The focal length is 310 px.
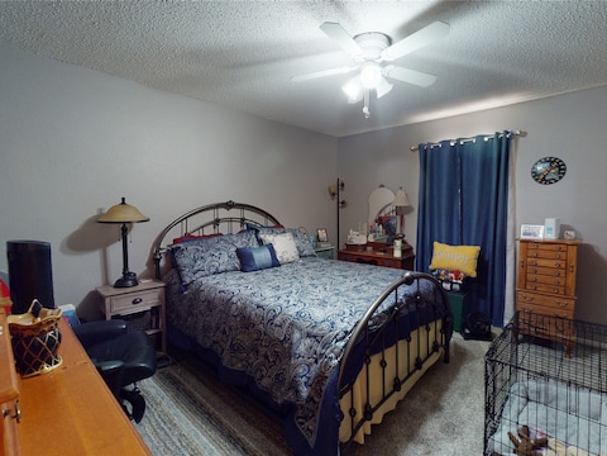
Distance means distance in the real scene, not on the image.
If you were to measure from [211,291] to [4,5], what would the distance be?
204cm

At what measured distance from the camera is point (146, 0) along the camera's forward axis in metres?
1.68

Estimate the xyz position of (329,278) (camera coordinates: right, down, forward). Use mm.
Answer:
(219, 418, 2630)

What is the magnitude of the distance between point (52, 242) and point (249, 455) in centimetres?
213

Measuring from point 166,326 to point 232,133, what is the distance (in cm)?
208

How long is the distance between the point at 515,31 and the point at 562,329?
247cm

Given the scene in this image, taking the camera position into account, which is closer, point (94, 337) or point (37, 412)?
point (37, 412)

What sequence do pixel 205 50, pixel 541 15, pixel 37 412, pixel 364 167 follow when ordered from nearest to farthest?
pixel 37 412, pixel 541 15, pixel 205 50, pixel 364 167

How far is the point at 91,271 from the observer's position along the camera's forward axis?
2.65 metres

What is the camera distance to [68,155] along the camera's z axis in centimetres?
248

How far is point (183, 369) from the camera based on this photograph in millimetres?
2523

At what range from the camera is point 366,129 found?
4395mm

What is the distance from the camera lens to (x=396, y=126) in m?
4.12

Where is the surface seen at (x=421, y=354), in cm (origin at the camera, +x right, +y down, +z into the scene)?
(88, 93, 232)

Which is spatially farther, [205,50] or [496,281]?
[496,281]

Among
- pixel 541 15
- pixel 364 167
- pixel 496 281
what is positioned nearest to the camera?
pixel 541 15

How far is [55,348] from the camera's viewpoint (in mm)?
1090

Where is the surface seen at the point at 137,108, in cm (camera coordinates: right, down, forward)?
(-148, -106, 281)

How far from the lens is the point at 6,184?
7.33ft

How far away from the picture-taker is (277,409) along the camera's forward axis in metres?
1.81

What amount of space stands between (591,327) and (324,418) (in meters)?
2.89

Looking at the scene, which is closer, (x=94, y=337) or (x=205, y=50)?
(x=94, y=337)

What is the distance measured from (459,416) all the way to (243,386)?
4.51 feet
